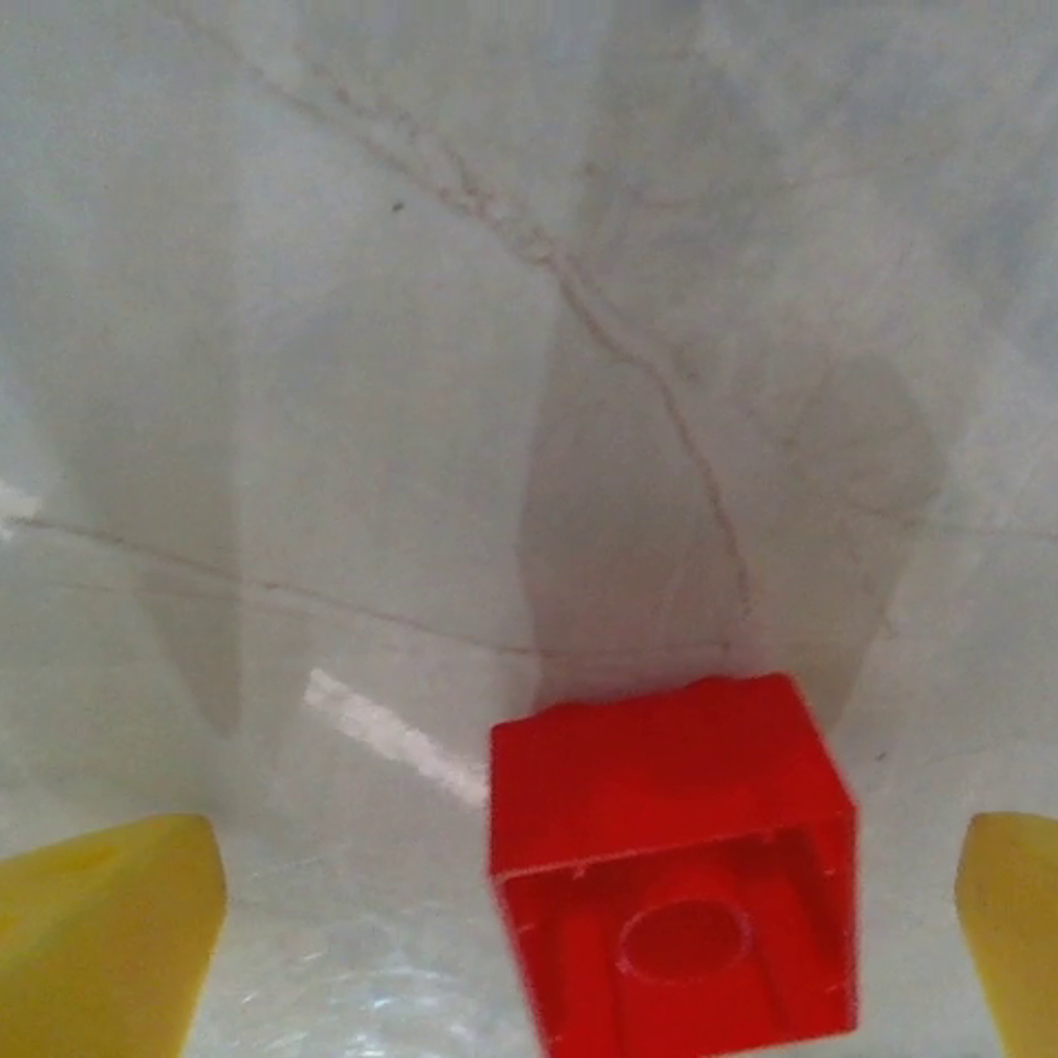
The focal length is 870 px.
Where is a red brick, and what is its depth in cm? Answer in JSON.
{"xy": [675, 871], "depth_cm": 8.2}
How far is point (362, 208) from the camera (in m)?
0.070
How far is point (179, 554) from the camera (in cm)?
8.2
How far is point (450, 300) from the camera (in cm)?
7.4
